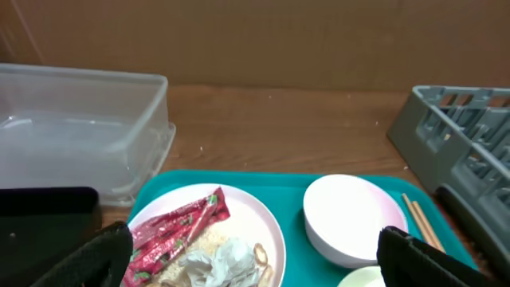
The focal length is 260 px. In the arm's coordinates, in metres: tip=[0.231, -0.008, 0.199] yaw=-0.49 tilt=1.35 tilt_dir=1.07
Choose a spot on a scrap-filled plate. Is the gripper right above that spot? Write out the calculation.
Scrap-filled plate: pixel (252, 226)
Where the gripper would land: below the picture
Error right in the picture ≈ 0.013 m
Error up in the picture ≈ 0.137 m
Picture right, in the arm's axes = (cos(yaw), sin(yaw)) = (cos(-0.49), sin(-0.49)) = (0.882, -0.471)
Picture up, in the arm's axes = (-sin(yaw), cos(yaw)) = (0.471, 0.882)
Move = error right × picture right + error up × picture up = 0.013 × (0.882, -0.471) + 0.137 × (0.471, 0.882) = (0.076, 0.115) m
Target = tip + move = (0.231, -0.008) + (0.076, 0.115) = (0.307, 0.107) m
Distance to move = √(0.076² + 0.115²) = 0.138 m
Lined up (within 0.02 m)? 0.138 ≥ 0.02, so no
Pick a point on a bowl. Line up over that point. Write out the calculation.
Bowl: pixel (349, 208)
Where the gripper would land: below the picture
Error right in the picture ≈ 0.143 m
Error up in the picture ≈ 0.166 m
Picture right, in the arm's axes = (cos(yaw), sin(yaw)) = (cos(-0.49), sin(-0.49)) = (0.882, -0.471)
Picture up, in the arm's axes = (-sin(yaw), cos(yaw)) = (0.471, 0.882)
Move = error right × picture right + error up × picture up = 0.143 × (0.882, -0.471) + 0.166 × (0.471, 0.882) = (0.204, 0.079) m
Target = tip + move = (0.231, -0.008) + (0.204, 0.079) = (0.435, 0.071) m
Distance to move = √(0.204² + 0.079²) = 0.219 m
Already lined up (within 0.02 m)? 0.219 ≥ 0.02, so no
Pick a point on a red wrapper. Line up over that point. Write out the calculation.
Red wrapper: pixel (163, 235)
Where the gripper would land: below the picture
Error right in the picture ≈ -0.085 m
Error up in the picture ≈ 0.101 m
Picture right, in the arm's axes = (cos(yaw), sin(yaw)) = (cos(-0.49), sin(-0.49)) = (0.882, -0.471)
Picture up, in the arm's axes = (-sin(yaw), cos(yaw)) = (0.471, 0.882)
Move = error right × picture right + error up × picture up = -0.085 × (0.882, -0.471) + 0.101 × (0.471, 0.882) = (-0.027, 0.129) m
Target = tip + move = (0.231, -0.008) + (-0.027, 0.129) = (0.204, 0.121) m
Distance to move = √((-0.027)² + 0.129²) = 0.132 m
Already lined up (within 0.02 m)? 0.132 ≥ 0.02, so no
